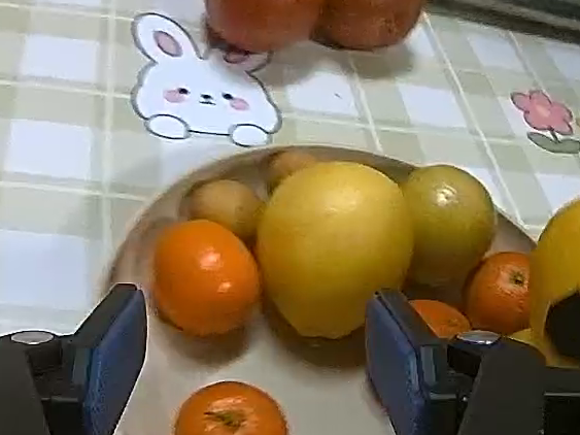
depth of the tangerine near <228, 427>: 20.9 cm
the yellow lemon near <331, 236> est. width: 5.1 cm
Euclidean the yellow lemon near <331, 236>–the tangerine near <228, 427>: 6.9 cm
